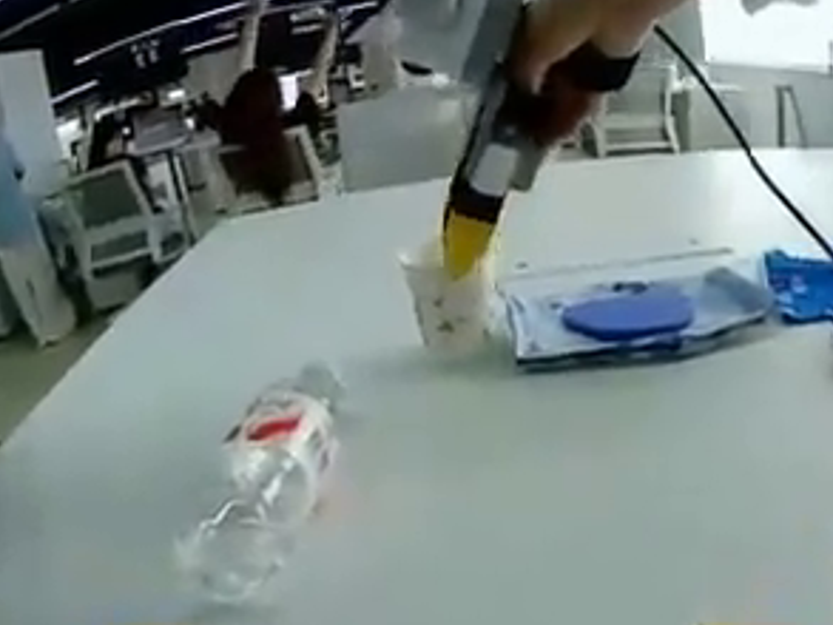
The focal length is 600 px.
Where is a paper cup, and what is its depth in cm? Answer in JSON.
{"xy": [453, 311], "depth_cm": 42.2}
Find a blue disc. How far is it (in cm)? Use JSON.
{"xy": [643, 311], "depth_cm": 46.4}
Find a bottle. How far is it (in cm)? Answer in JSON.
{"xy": [282, 441], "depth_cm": 29.7}
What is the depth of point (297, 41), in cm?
310.8
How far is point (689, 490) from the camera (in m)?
0.295
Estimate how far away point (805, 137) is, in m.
1.266
